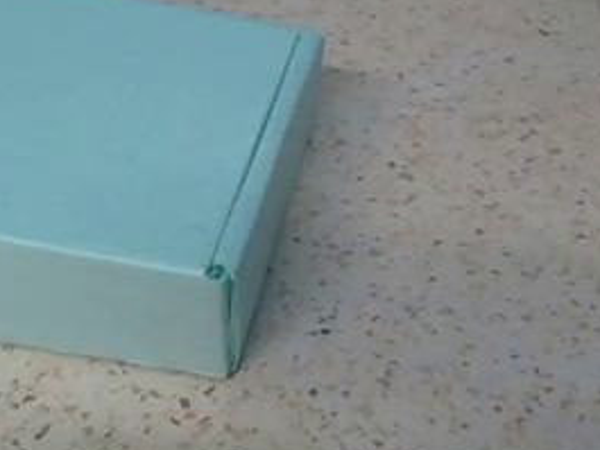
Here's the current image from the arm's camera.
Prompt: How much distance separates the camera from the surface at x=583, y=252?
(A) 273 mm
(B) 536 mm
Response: A

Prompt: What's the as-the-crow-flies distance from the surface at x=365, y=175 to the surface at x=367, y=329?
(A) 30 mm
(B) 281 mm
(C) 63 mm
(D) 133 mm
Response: C

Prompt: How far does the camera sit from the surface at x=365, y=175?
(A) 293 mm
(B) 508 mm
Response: A

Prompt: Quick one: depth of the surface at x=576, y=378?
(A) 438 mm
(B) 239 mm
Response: B

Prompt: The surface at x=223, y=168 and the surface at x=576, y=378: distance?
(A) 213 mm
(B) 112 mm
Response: B

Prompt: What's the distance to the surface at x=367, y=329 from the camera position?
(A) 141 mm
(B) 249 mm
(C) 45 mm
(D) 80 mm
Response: B

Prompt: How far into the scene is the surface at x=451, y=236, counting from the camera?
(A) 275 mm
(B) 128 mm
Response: A

